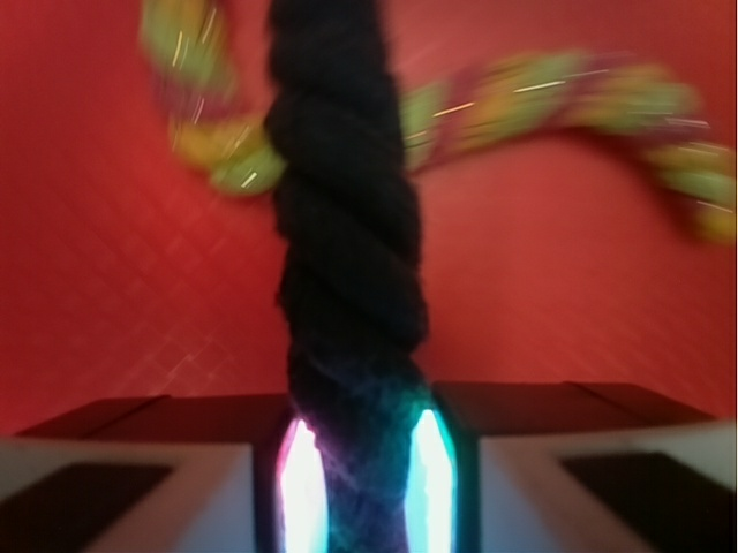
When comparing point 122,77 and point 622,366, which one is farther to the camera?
point 622,366

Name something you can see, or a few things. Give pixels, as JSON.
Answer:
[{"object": "blue rope", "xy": [346, 230]}]

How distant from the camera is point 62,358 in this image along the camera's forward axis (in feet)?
0.360

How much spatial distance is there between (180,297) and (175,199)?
0.028 metres

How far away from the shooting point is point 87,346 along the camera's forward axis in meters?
0.109

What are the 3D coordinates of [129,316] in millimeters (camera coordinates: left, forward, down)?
(64, 109, 10)

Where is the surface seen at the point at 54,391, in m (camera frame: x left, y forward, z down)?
(0.092, 0.111, 0.034)

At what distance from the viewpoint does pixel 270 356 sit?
11.1 centimetres

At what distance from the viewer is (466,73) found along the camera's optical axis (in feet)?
0.317

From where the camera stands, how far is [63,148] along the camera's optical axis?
9.9cm

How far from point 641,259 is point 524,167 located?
0.049 meters

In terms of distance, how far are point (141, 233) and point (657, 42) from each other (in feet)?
0.518

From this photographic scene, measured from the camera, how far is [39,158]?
99 mm

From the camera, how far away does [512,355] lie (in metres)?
0.115

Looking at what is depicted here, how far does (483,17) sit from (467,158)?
0.036m

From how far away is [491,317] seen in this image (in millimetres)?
112
